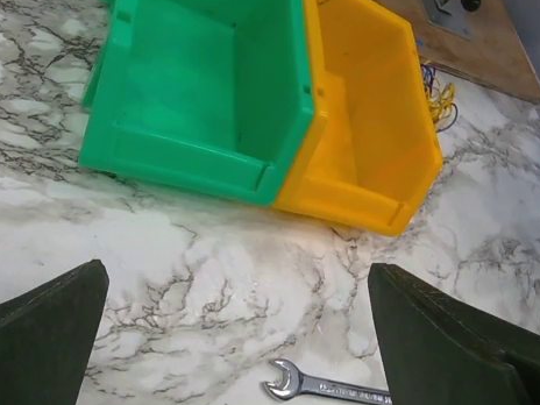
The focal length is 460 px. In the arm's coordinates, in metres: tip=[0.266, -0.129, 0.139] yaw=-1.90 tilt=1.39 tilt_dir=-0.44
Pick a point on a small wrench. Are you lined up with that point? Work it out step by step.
Small wrench: pixel (293, 384)
Spot straight below the gripper: (126, 346)
Offset right in the image ~ 0.107 m
Offset up in the image ~ -0.012 m
Image right, in the arm's axes = (cos(yaw), sin(yaw)) = (cos(-1.90), sin(-1.90)) = (-0.323, -0.946)
Image up, in the arm's axes = (-sin(yaw), cos(yaw)) = (0.946, -0.323)
Move = offset right * image right + offset up * image up = 0.107 * (-0.323, -0.946) + (-0.012) * (0.946, -0.323) = (-0.046, -0.097) m
Target = tip + move = (0.266, -0.129) + (-0.046, -0.097) = (0.220, -0.226) m
Distance to move = sqrt((-0.046)**2 + (-0.097)**2) = 0.107 m
Lined up (within 0.02 m)? 0.107 >= 0.02, so no
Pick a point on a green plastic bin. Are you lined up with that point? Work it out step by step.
Green plastic bin: pixel (198, 97)
Spot straight below the gripper: (126, 346)
Offset right in the image ~ 0.026 m
Offset up in the image ~ 0.179 m
Image right, in the arm's axes = (cos(yaw), sin(yaw)) = (cos(-1.90), sin(-1.90)) = (-0.323, -0.946)
Image up, in the arm's axes = (-sin(yaw), cos(yaw)) = (0.946, -0.323)
Move = offset right * image right + offset up * image up = 0.026 * (-0.323, -0.946) + 0.179 * (0.946, -0.323) = (0.161, -0.082) m
Target = tip + move = (0.266, -0.129) + (0.161, -0.082) = (0.427, -0.211) m
Distance to move = sqrt(0.161**2 + (-0.082)**2) = 0.181 m
Lined up (within 0.02 m)? 0.181 >= 0.02, so no
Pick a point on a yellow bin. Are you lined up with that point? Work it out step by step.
Yellow bin: pixel (368, 161)
Spot straight below the gripper: (126, 346)
Offset right in the image ~ 0.178 m
Offset up in the image ~ 0.170 m
Image right, in the arm's axes = (cos(yaw), sin(yaw)) = (cos(-1.90), sin(-1.90)) = (-0.323, -0.946)
Image up, in the arm's axes = (-sin(yaw), cos(yaw)) = (0.946, -0.323)
Move = offset right * image right + offset up * image up = 0.178 * (-0.323, -0.946) + 0.170 * (0.946, -0.323) = (0.103, -0.223) m
Target = tip + move = (0.266, -0.129) + (0.103, -0.223) = (0.369, -0.352) m
Distance to move = sqrt(0.103**2 + (-0.223)**2) = 0.246 m
Lined up (within 0.02 m)? 0.246 >= 0.02, so no
